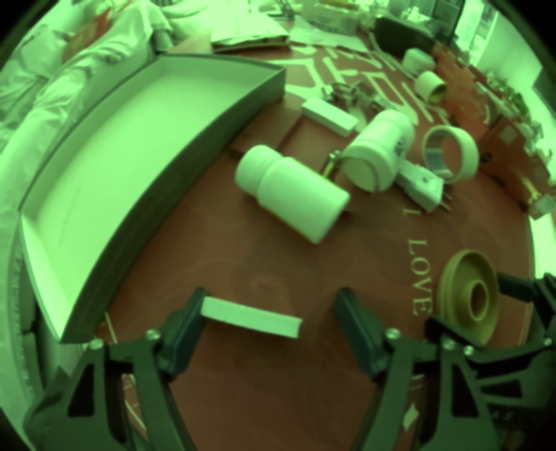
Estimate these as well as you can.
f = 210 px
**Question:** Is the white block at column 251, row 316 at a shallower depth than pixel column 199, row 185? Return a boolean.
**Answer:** True

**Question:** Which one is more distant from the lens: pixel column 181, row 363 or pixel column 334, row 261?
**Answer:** Pixel column 334, row 261.

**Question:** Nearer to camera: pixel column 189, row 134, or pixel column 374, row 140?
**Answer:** Pixel column 374, row 140.

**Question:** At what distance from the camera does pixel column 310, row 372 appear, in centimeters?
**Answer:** 10.6 centimeters.

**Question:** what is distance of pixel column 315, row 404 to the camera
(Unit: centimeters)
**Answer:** 9.9 centimeters.

